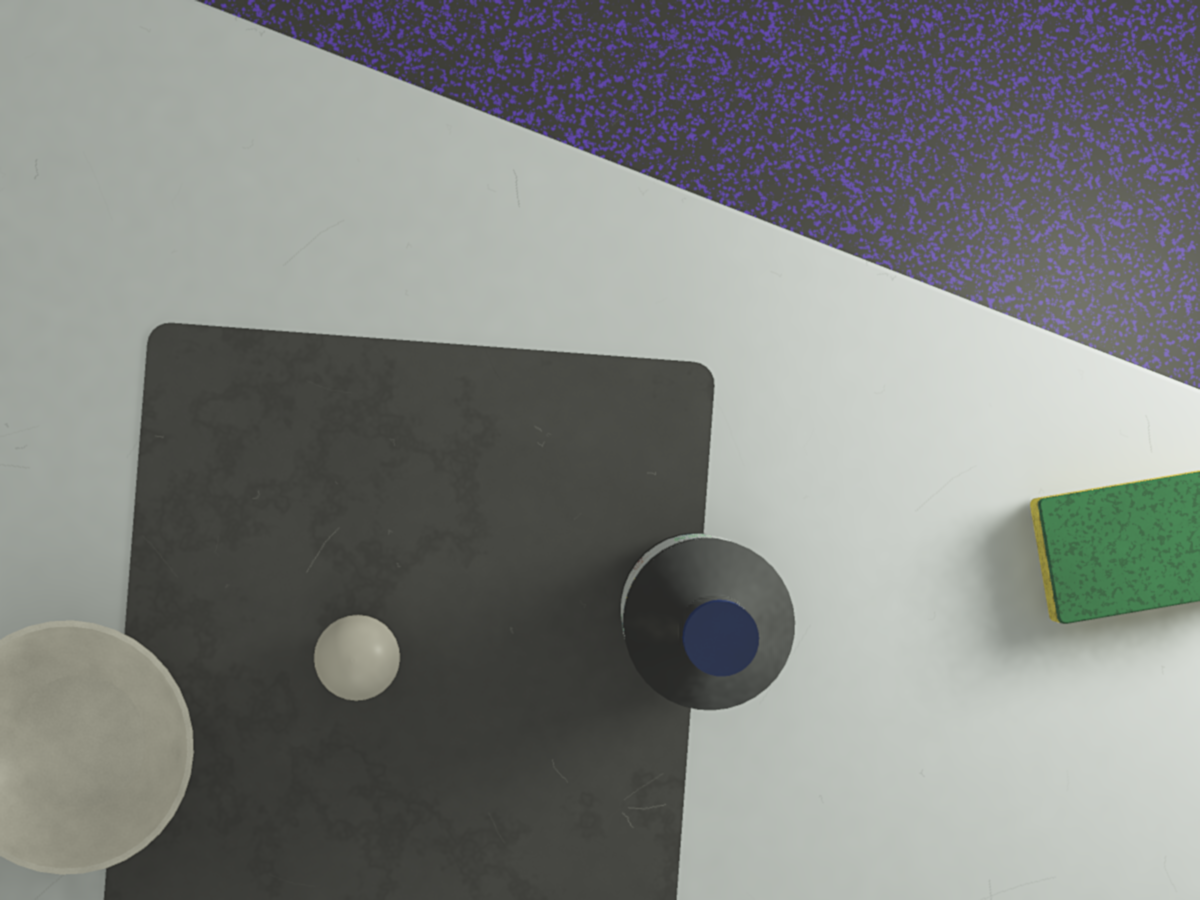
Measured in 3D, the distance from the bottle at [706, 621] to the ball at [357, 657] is 0.31 m.
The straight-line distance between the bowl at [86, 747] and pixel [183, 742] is 0.06 m.
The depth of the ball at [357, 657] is 1.30 m.
